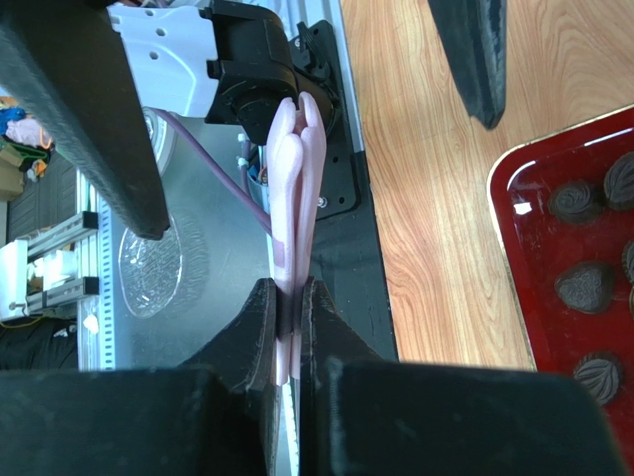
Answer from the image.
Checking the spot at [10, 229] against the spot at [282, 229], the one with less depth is the spot at [282, 229].
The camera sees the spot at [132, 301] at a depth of 605 mm.
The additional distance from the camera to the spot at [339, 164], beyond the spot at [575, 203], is 125 mm.
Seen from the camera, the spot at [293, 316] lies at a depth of 114 mm.
